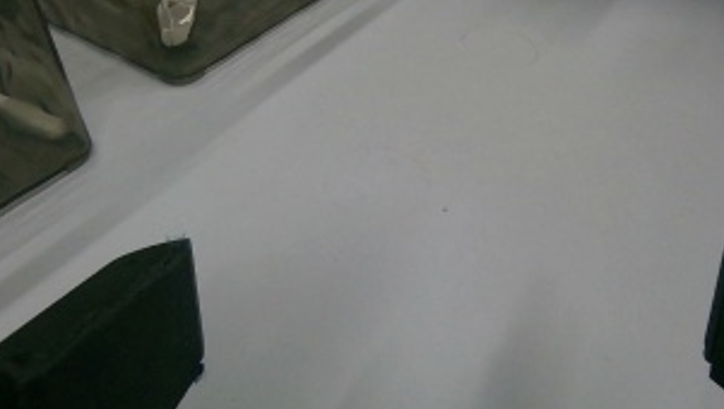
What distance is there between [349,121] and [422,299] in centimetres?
9.0

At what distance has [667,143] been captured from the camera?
22.5cm

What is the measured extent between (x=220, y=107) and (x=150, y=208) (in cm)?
5.8

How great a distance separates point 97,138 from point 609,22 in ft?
0.894

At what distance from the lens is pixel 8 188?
0.588 ft

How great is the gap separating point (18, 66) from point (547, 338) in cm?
18.0

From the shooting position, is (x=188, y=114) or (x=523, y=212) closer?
(x=523, y=212)

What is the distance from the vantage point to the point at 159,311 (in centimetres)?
7.5

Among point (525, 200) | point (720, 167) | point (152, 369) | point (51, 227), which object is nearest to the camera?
point (152, 369)

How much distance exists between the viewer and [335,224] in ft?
0.600

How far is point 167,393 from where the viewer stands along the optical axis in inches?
3.06

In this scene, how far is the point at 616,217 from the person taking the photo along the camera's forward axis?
0.192 m

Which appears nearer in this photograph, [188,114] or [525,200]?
[525,200]

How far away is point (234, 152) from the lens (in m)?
0.205

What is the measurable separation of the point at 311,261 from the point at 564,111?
14.1 centimetres

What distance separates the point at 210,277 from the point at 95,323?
0.102 metres

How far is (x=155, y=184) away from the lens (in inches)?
7.54

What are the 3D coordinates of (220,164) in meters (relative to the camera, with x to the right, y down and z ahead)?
(-0.052, -0.014, 0.200)

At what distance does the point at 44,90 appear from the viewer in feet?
0.579

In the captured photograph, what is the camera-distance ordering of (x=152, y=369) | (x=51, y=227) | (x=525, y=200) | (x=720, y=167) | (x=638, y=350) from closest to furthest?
(x=152, y=369), (x=638, y=350), (x=51, y=227), (x=525, y=200), (x=720, y=167)

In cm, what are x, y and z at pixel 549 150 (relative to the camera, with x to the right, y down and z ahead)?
(8.0, -2.3, 21.7)

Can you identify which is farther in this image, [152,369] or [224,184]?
[224,184]

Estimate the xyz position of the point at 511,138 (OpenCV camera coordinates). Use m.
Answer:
(0.064, -0.028, 0.221)
